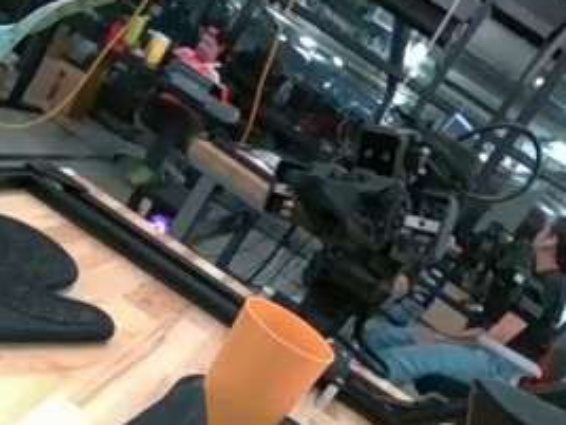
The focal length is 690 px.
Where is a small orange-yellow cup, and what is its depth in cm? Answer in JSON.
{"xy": [273, 358], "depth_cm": 49.0}
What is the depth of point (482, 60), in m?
4.414
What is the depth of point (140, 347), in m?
0.607
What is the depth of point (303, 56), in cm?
437.0
